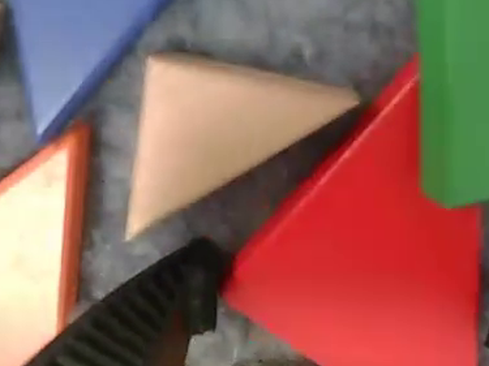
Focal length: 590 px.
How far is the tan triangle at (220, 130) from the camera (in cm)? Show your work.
Real size ≈ 2.2 cm
Edge pixels: (177, 55), (245, 172)
Size in pixels = sqrt((245 - 177)^2 + (172 - 55)^2) = 135 px
Depth = focal length * real size / size in pixels = 590 * 2.2 / 135 = 9.6 cm
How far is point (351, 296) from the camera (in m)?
0.107
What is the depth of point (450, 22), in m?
0.082
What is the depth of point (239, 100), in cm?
9.3
